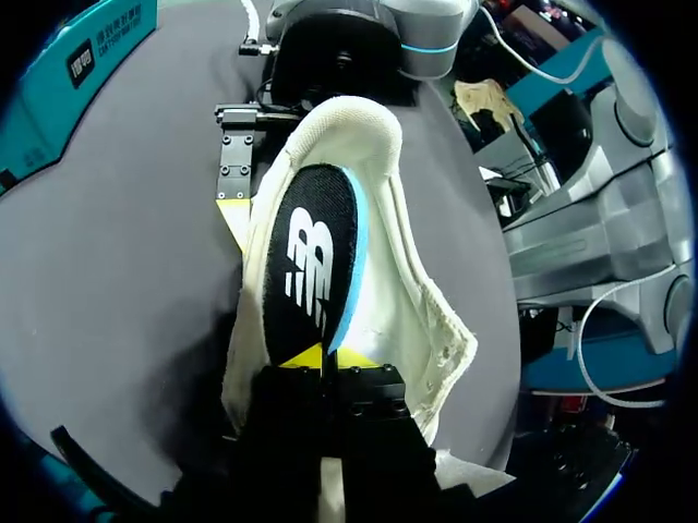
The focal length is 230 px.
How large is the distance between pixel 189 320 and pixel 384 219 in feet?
0.48

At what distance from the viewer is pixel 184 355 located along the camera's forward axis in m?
0.13

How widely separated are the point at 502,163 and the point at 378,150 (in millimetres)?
1164

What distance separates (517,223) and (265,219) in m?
0.77

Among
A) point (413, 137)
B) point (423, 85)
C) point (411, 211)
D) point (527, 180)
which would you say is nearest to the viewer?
point (411, 211)

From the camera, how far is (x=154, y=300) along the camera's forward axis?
0.13 metres

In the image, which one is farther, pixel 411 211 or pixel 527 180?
pixel 527 180

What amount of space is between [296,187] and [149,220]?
13.2 cm

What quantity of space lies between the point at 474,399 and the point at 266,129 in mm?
363

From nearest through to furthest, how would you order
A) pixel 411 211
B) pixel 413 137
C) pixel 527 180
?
pixel 411 211 < pixel 413 137 < pixel 527 180

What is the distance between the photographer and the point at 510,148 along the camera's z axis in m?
0.78

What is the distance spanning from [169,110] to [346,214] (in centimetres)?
23.8

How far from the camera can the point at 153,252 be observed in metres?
0.13

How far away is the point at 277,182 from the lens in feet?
0.33

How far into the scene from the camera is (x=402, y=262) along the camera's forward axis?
112 mm

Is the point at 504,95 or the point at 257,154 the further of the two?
the point at 504,95

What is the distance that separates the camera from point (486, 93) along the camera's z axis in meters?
1.36

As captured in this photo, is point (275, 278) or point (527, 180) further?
point (527, 180)

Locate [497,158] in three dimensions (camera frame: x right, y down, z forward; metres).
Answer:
(0.783, -0.509, 0.871)

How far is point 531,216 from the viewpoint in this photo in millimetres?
520

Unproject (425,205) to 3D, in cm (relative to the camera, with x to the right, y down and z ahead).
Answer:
(9.8, -6.3, 24.7)

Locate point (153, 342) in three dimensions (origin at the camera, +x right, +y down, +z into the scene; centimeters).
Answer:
(-13.8, 6.0, 12.0)

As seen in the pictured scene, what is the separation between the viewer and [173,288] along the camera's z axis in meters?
0.14
